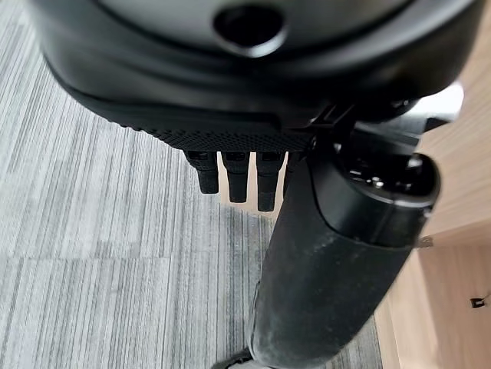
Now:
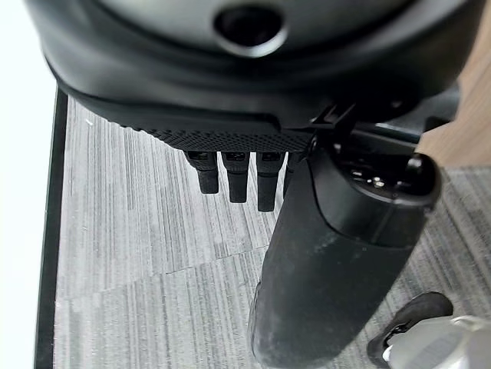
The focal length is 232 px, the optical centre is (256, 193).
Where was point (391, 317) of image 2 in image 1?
[242, 349]
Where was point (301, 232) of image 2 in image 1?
on the gripper
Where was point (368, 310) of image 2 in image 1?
on the gripper
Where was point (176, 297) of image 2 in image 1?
[32, 287]
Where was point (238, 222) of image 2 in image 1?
[133, 225]
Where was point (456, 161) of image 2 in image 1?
hidden
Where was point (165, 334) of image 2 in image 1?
[7, 324]
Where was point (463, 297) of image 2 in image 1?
hidden
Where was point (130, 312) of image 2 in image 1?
out of view
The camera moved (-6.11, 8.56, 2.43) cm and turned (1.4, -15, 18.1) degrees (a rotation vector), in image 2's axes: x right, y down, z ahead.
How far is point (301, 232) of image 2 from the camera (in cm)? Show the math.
Match in image 1: it moves with the camera, so can't triangulate
Depth ≈ 6.0 cm
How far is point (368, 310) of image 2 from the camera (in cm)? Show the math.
Match in image 1: it moves with the camera, so can't triangulate
Depth ≈ 6.6 cm
